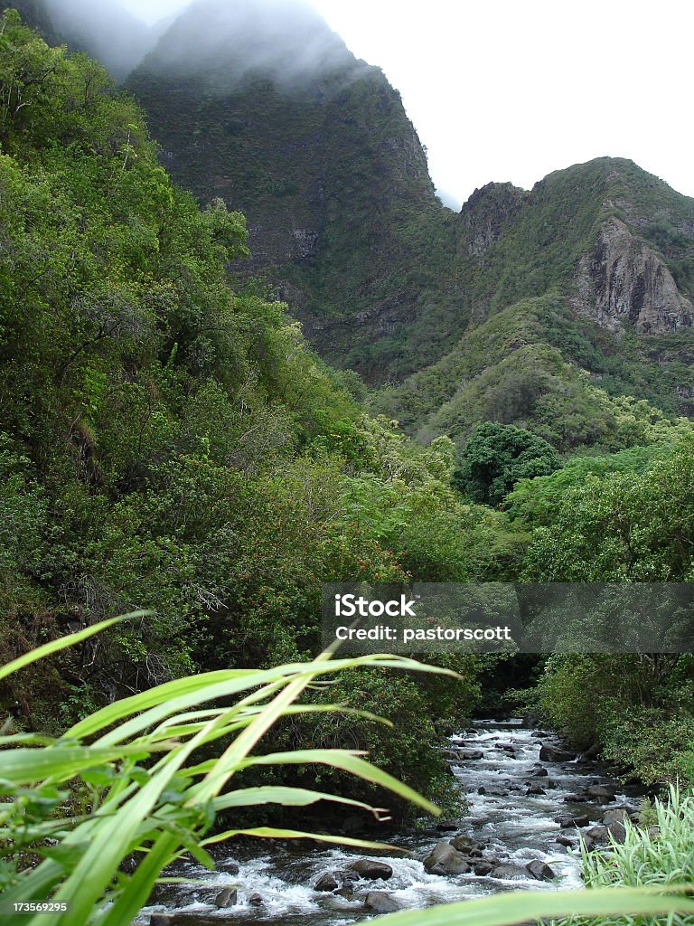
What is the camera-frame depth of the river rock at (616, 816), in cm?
988.3
